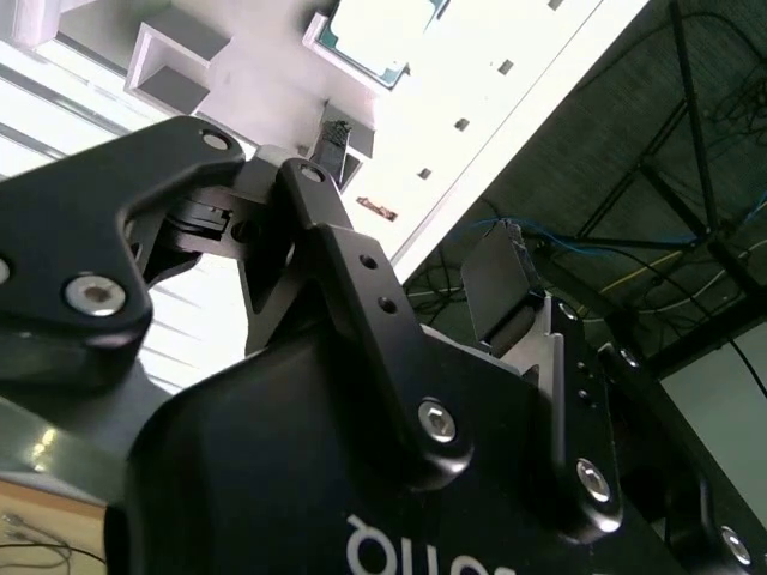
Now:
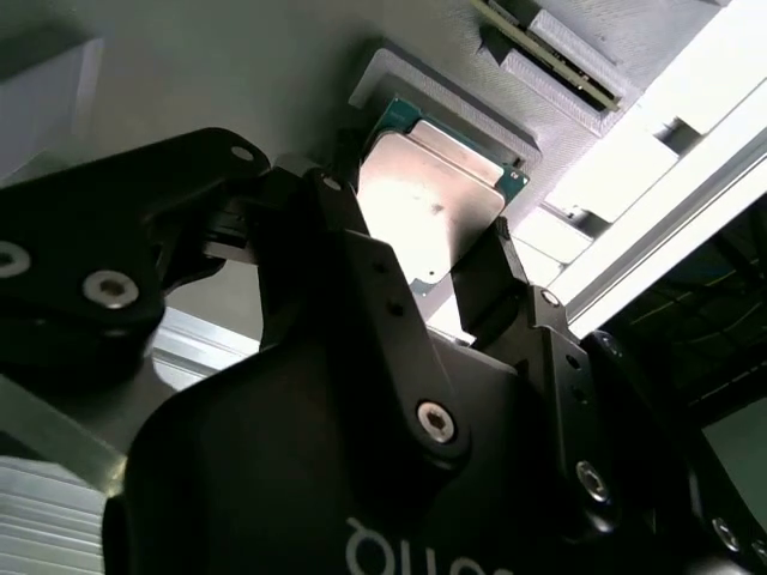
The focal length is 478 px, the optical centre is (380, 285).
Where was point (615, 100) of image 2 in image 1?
out of view
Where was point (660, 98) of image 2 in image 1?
out of view
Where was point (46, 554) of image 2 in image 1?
hidden
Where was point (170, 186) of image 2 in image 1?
on the gripper
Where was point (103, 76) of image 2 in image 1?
out of view
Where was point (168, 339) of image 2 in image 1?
hidden
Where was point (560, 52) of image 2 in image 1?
out of view
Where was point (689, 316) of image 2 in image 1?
[659, 283]
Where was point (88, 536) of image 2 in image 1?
hidden
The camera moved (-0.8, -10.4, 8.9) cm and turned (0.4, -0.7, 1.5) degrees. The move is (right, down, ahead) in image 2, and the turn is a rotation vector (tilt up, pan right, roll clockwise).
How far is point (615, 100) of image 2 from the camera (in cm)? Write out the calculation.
Same point in image 1: out of view, so can't triangulate
Depth ≈ 11.8 cm
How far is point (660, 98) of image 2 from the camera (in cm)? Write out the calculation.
Same point in image 1: out of view, so can't triangulate
Depth ≈ 14.8 cm
